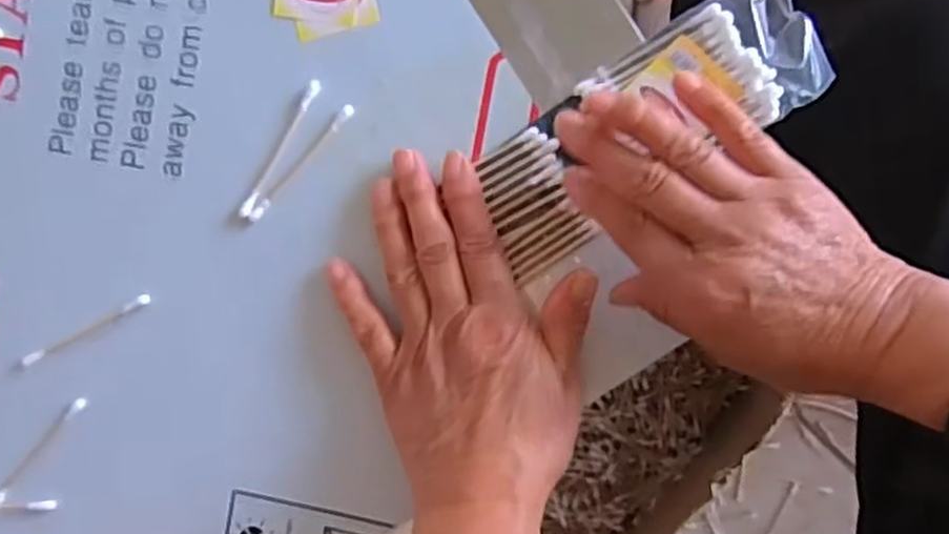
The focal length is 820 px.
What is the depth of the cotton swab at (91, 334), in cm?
40.3
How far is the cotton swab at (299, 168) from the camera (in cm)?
38.9
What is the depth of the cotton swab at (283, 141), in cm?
38.7
